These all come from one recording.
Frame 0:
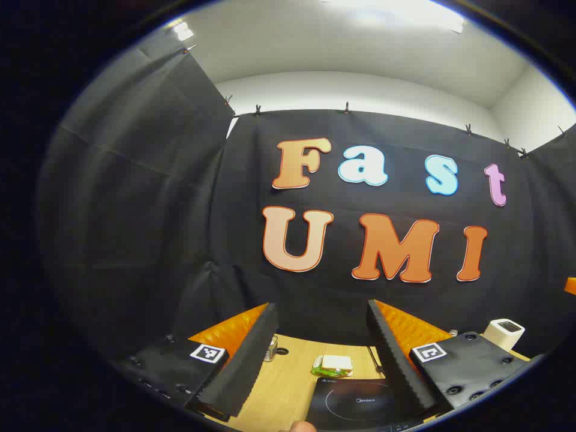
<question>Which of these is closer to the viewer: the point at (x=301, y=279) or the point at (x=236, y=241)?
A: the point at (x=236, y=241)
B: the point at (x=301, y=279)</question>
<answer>B: the point at (x=301, y=279)</answer>
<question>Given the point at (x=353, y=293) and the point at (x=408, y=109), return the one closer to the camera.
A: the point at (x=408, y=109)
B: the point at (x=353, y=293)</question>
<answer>B: the point at (x=353, y=293)</answer>
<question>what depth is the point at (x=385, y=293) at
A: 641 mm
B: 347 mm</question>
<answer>A: 641 mm</answer>
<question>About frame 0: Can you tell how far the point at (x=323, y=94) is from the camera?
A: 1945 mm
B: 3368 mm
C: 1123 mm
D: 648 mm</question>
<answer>C: 1123 mm</answer>
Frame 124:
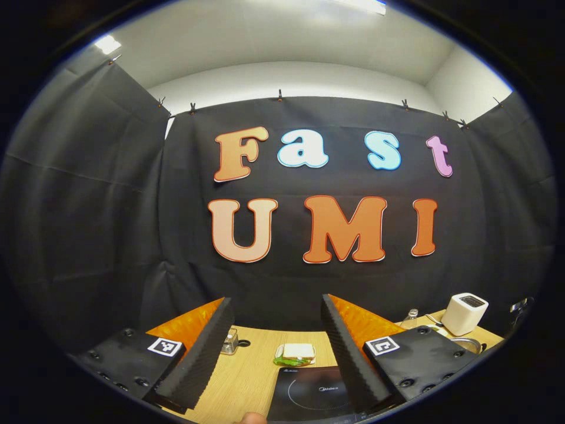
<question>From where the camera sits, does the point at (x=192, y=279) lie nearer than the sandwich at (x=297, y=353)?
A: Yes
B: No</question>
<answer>B: No</answer>
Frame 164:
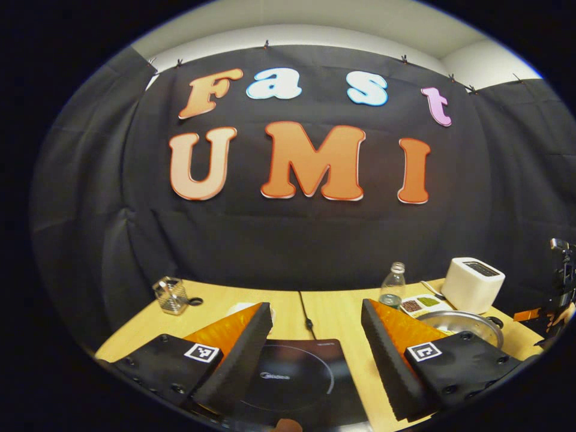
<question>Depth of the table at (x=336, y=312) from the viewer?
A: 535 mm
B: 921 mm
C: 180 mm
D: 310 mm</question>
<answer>A: 535 mm</answer>
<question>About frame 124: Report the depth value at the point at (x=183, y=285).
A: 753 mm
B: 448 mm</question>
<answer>A: 753 mm</answer>
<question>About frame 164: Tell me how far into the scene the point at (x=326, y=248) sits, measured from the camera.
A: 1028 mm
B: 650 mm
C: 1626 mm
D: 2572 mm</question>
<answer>B: 650 mm</answer>
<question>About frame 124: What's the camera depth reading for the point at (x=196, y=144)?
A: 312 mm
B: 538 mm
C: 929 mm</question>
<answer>C: 929 mm</answer>
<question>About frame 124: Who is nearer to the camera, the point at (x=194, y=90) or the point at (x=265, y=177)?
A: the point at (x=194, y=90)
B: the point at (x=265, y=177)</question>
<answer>B: the point at (x=265, y=177)</answer>
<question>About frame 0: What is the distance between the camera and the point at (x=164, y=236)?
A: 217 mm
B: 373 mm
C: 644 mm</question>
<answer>C: 644 mm</answer>
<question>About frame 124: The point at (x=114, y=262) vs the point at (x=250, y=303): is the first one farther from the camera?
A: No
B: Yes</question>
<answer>A: No</answer>
